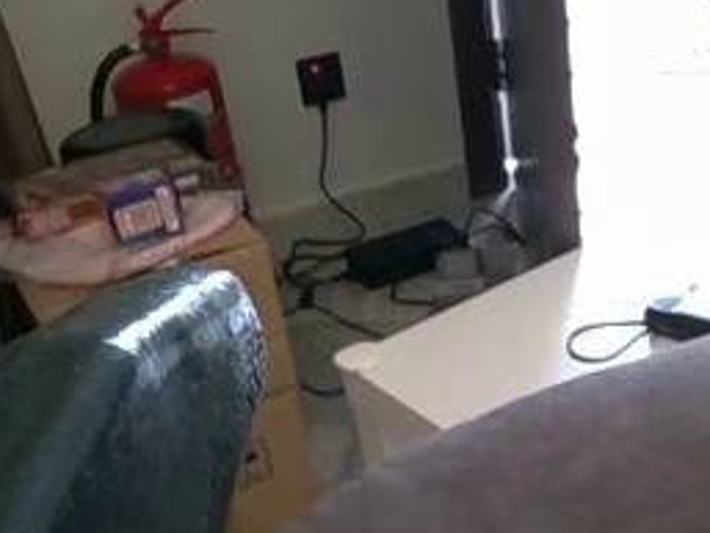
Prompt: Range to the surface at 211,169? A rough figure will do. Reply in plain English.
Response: The surface at 211,169 sits 49in from the camera.

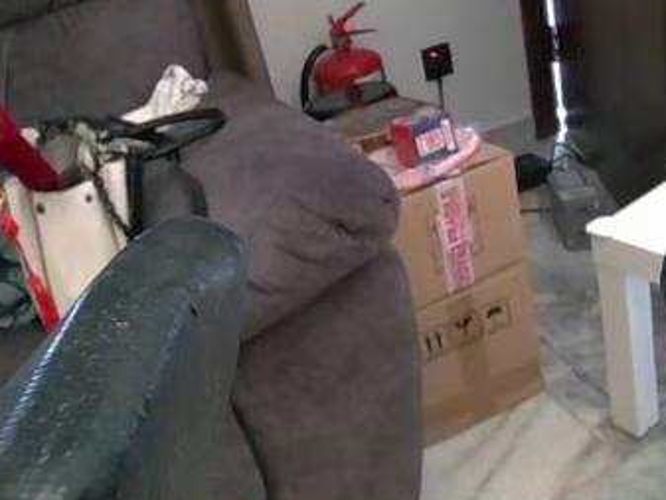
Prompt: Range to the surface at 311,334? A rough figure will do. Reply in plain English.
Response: The surface at 311,334 sits 34in from the camera.

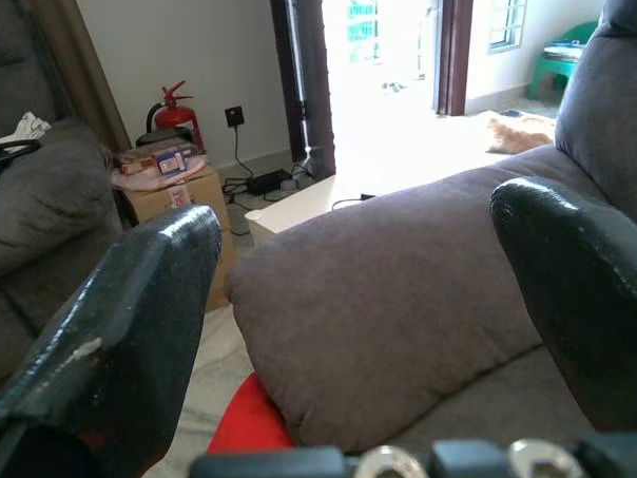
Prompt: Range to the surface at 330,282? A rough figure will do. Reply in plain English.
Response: The surface at 330,282 sits 19in from the camera.

